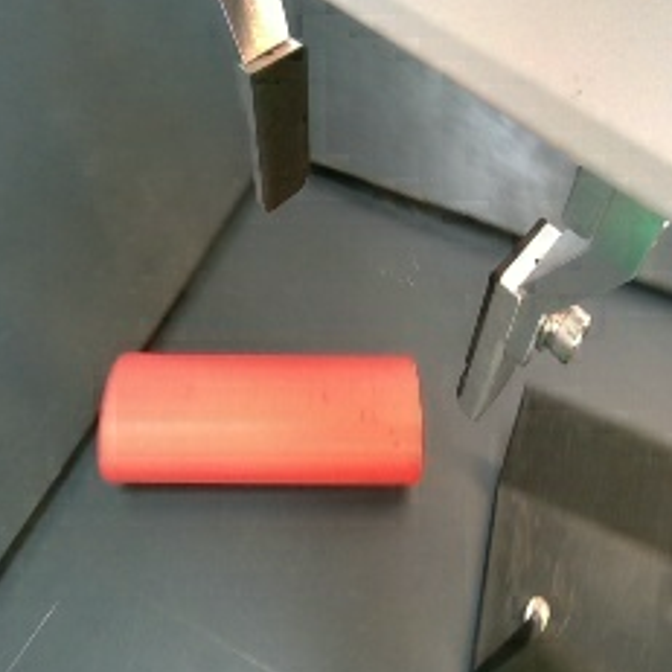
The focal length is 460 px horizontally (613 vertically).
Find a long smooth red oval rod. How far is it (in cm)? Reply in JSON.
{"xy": [167, 420], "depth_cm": 21.1}
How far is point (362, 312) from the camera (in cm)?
29.2
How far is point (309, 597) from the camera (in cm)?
21.1
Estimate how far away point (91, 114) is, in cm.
25.6
